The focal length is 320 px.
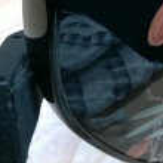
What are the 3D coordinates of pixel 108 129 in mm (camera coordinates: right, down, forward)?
(9, 16, 110)

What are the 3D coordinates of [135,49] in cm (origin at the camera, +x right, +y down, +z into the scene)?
(1.6, -0.9, 9.1)

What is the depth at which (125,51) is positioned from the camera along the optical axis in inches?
3.55

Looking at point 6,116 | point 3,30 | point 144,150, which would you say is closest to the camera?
point 6,116

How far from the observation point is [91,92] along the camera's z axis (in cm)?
9.4

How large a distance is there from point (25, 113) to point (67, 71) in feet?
0.050

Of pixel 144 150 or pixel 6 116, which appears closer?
pixel 6 116

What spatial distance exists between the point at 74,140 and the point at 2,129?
10.8cm

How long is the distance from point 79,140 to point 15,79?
0.366 feet

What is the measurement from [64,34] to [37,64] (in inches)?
0.50

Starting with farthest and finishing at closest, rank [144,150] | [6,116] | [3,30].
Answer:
[3,30] → [144,150] → [6,116]

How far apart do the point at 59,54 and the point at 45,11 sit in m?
0.012

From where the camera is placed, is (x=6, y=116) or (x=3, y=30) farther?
(x=3, y=30)

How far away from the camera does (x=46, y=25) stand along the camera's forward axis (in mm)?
75

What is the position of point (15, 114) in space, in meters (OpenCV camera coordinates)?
(-0.016, 0.008, 0.080)

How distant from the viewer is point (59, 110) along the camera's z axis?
0.309ft

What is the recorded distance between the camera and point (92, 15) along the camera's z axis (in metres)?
0.078

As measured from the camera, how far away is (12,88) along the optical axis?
7.8 centimetres

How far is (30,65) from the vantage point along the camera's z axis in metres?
0.088

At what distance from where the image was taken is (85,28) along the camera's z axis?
3.13 inches

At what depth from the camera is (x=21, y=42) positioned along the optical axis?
98mm

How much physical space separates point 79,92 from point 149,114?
0.125ft
